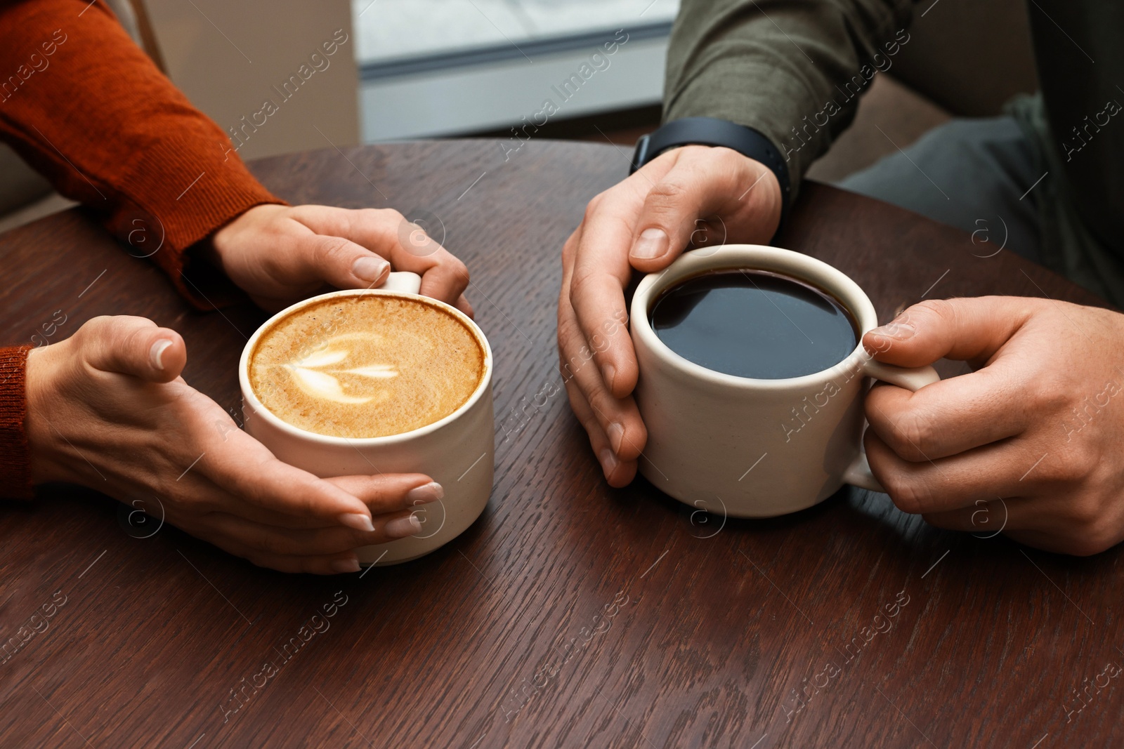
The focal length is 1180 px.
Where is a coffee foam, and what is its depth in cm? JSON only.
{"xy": [365, 366], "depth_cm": 45.7}
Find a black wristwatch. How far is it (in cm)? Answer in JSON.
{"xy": [716, 138], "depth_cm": 59.5}
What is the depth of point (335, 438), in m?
0.422
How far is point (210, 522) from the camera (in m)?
0.455
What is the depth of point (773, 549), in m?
0.472
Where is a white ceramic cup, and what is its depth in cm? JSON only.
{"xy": [756, 415], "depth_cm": 43.8}
